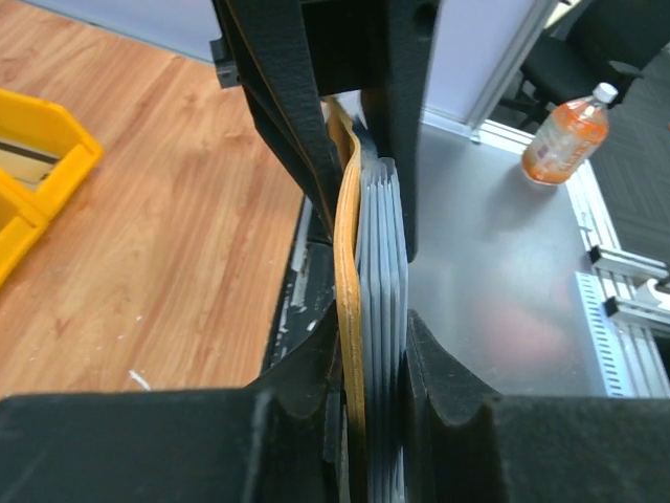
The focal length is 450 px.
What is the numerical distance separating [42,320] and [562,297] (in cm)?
68.6

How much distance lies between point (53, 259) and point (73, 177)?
98 millimetres

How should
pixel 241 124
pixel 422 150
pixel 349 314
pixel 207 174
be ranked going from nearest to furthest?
pixel 349 314 → pixel 207 174 → pixel 241 124 → pixel 422 150

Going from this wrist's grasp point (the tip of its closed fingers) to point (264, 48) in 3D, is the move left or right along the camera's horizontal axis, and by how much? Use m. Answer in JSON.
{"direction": "left", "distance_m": 0.034}

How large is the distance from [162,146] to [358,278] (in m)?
0.625

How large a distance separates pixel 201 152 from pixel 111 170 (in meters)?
0.118

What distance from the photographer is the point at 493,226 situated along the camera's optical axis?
0.739m

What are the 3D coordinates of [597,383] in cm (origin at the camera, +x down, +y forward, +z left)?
(18.8, 60.3, -37.4)

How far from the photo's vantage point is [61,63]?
0.701 m

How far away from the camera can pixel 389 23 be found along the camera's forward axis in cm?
12.8

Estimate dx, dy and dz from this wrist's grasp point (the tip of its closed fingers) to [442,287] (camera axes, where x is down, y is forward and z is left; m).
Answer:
(0.032, 0.485, -0.139)

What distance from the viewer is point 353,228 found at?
110 mm

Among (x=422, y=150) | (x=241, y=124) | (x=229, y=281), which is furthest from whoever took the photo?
(x=422, y=150)

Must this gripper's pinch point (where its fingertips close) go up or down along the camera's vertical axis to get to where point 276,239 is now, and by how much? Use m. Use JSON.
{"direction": "up", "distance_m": 0.036}

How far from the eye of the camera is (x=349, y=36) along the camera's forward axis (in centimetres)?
14.4

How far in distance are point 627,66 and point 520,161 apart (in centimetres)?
153.0

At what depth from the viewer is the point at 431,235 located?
689 millimetres

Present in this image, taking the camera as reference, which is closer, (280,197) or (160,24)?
(280,197)

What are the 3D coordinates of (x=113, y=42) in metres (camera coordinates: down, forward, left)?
(-0.333, 0.760, 0.350)

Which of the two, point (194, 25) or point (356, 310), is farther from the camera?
point (194, 25)

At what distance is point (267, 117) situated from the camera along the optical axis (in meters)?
0.173

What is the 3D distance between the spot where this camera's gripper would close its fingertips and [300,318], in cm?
41.2

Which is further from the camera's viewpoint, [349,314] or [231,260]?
[231,260]

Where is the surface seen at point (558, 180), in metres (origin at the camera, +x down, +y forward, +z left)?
(-0.137, 0.832, -0.432)

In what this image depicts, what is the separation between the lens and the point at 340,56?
148 mm

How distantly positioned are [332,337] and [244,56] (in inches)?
4.19

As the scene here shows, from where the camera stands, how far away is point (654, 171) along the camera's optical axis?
2788mm
